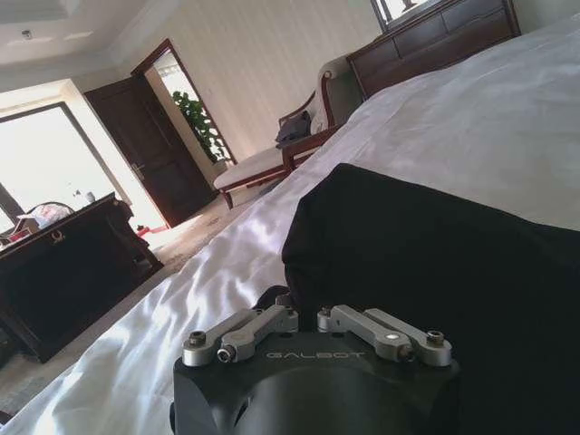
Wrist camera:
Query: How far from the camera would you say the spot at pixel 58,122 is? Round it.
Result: That's 448 cm.
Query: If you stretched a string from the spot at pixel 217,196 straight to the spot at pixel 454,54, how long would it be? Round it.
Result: My estimate is 367 cm.
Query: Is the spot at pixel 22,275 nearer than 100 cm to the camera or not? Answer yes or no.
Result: No.
